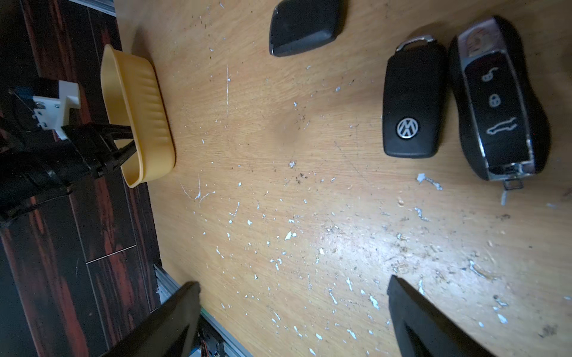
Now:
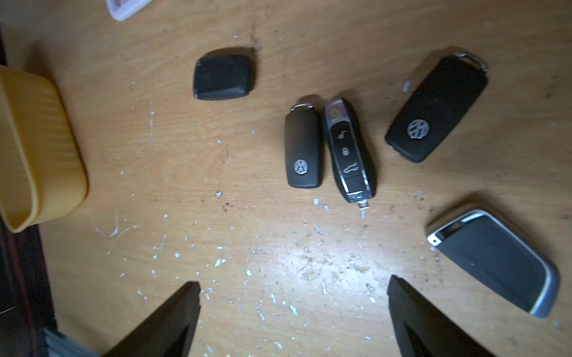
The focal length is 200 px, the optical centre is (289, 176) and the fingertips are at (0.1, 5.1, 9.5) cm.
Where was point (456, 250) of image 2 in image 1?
out of view
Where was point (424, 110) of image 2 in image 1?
out of view
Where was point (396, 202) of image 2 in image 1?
out of view
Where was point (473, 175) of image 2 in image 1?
out of view
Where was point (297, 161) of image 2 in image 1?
[402, 120]
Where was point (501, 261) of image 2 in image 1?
out of view
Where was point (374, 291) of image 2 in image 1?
[507, 308]
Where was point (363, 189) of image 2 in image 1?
[519, 161]
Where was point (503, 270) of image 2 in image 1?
out of view
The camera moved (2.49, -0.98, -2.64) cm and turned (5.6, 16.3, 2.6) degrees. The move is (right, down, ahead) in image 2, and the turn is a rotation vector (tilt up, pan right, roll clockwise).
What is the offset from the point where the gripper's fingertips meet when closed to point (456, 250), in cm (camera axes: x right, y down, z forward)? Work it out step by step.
Same point in image 1: out of view, so can't triangulate
Depth by eye ~ 13.9 cm
Right of the camera ~ 11.6 cm
Down from the camera ~ 4.8 cm
Offset = (right, down, depth) - fingertips = (11.6, 4.8, 13.9) - (0.1, 5.1, 9.5) = (11.5, -0.3, 4.4) cm
Between the fingers? no
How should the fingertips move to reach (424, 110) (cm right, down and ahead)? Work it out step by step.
Same point in image 1: out of view, so can't triangulate
Depth by eye ~ 13.3 cm
Right of the camera ~ 9.0 cm
Down from the camera ~ -4.1 cm
Offset = (right, down, depth) - fingertips = (9.0, -4.1, 13.3) - (0.1, 5.1, 9.5) = (8.9, -9.2, 3.8) cm
Between the fingers? no
